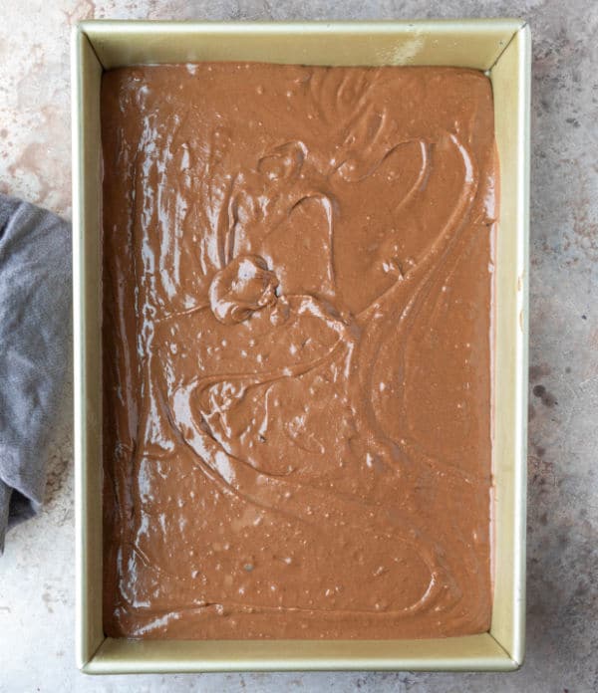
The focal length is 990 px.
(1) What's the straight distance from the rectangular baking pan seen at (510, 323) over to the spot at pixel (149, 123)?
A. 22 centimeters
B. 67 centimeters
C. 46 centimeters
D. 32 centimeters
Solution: A. 22 centimeters
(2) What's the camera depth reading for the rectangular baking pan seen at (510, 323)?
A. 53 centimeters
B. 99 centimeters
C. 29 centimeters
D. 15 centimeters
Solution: A. 53 centimeters
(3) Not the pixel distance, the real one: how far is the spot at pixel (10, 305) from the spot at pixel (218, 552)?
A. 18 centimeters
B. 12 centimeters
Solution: A. 18 centimeters
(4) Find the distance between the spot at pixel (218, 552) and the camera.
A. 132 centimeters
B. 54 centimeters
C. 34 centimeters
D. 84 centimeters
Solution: B. 54 centimeters
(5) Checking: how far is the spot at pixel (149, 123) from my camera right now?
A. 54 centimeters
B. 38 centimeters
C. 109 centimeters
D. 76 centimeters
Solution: A. 54 centimeters
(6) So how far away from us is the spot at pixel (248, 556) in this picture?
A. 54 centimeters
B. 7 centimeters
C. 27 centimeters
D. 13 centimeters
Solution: A. 54 centimeters
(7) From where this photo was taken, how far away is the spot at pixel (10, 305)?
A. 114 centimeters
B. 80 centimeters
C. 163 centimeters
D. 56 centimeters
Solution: D. 56 centimeters
